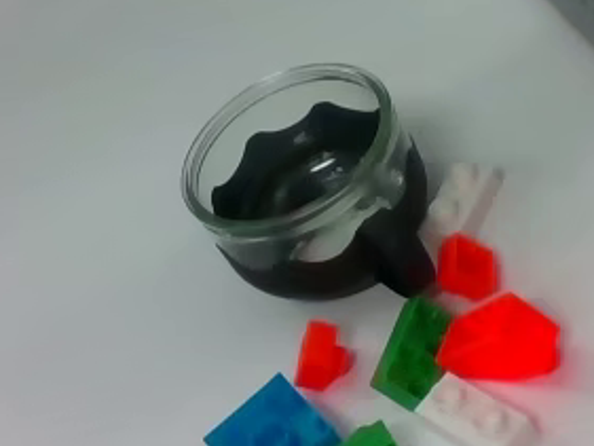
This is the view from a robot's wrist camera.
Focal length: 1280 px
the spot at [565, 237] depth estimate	16 inches
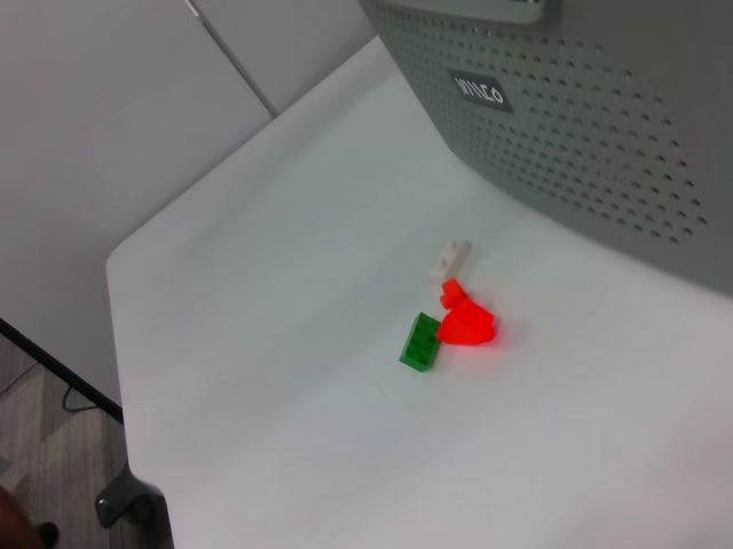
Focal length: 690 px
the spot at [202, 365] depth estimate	21 inches
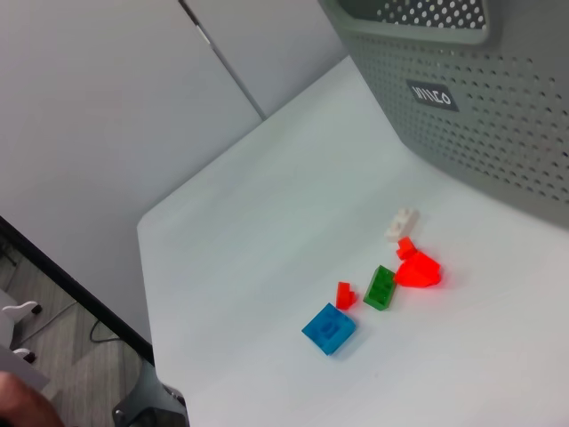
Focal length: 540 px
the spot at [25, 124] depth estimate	29 inches
